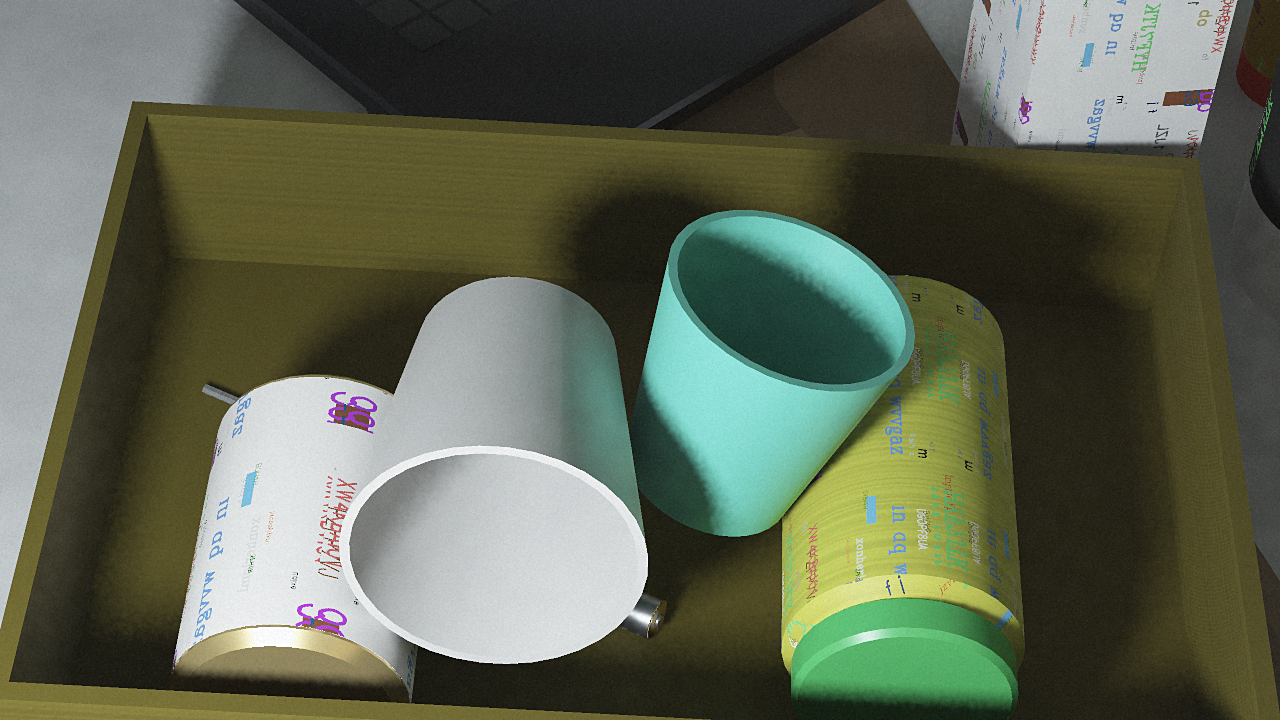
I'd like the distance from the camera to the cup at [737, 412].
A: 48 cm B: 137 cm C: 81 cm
C
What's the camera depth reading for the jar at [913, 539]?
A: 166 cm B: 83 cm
B
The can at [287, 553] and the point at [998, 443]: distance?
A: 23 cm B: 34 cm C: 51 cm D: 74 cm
A
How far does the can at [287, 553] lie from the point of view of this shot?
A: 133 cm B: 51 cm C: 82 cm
C
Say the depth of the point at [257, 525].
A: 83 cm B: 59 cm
A
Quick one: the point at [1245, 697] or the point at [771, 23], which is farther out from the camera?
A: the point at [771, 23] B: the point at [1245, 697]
A
